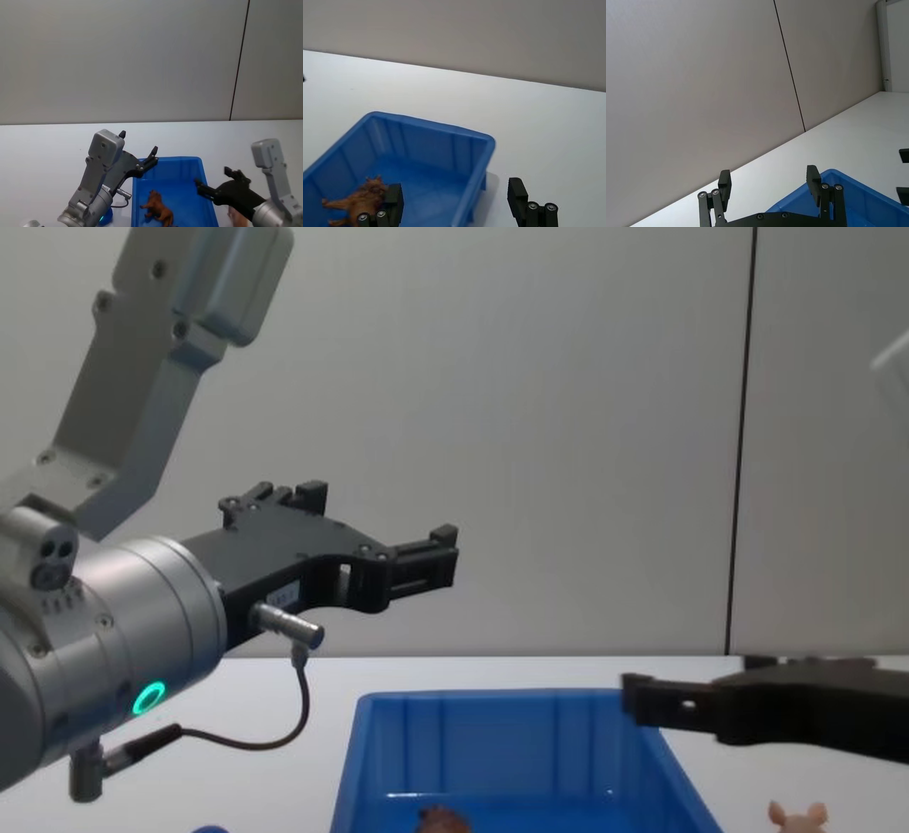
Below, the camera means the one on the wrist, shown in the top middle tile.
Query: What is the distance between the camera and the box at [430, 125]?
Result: Roughly 30.9cm
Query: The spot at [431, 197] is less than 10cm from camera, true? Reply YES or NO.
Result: NO
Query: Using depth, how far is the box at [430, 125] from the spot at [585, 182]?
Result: Roughly 20.5cm
